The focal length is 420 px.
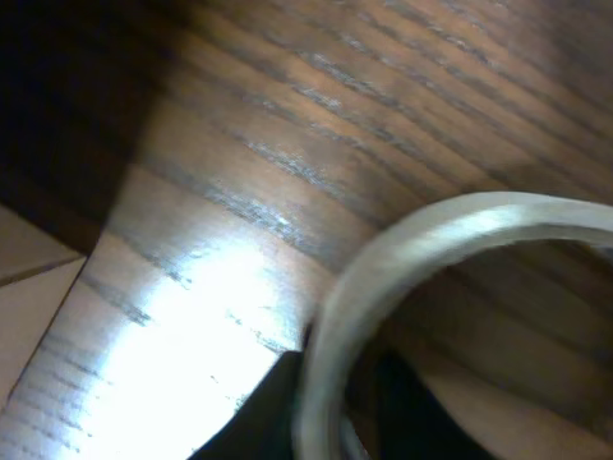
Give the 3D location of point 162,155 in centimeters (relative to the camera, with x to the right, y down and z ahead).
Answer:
(-3.3, -1.7, 9.9)

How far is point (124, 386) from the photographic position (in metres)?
0.11

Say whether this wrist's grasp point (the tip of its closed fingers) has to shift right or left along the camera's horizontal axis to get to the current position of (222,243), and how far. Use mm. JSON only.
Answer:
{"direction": "left", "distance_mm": 28}

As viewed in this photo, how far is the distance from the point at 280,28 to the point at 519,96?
5.5 cm

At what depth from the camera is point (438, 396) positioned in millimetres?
101

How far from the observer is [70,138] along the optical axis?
101 millimetres

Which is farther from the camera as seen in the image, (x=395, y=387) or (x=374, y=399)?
(x=374, y=399)

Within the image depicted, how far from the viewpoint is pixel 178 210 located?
0.10 meters

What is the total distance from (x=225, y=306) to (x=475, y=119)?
0.241 feet

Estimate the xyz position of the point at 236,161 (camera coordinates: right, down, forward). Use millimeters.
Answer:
(-16, -16, 98)

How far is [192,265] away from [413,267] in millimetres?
53

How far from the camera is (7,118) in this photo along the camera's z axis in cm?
10.2

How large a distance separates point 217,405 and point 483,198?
0.08m

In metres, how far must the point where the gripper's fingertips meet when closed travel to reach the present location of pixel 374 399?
0.01

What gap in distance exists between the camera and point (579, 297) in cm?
9.3

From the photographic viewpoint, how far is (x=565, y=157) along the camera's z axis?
8.9 centimetres

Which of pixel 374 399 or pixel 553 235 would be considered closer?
pixel 553 235

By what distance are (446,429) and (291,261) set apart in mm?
51

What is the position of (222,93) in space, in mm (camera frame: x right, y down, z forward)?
(-19, -31, 96)

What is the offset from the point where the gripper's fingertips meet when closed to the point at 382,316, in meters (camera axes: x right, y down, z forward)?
(0.010, -0.015, 0.000)

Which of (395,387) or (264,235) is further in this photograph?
(264,235)

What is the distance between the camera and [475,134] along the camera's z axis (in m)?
0.09

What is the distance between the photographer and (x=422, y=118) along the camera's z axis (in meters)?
0.09

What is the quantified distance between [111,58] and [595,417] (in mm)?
145
